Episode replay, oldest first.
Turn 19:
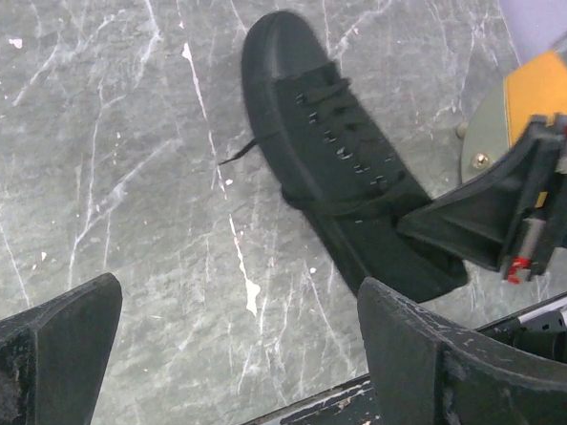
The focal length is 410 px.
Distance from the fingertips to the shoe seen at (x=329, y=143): 185 mm.
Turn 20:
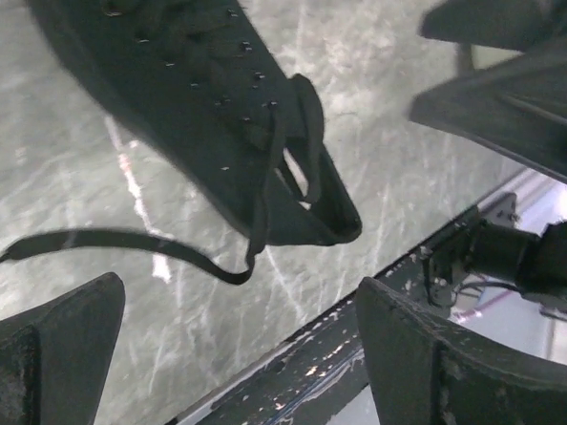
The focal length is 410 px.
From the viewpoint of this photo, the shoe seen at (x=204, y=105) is 212 mm away.
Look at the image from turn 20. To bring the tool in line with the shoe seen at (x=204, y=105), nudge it left.
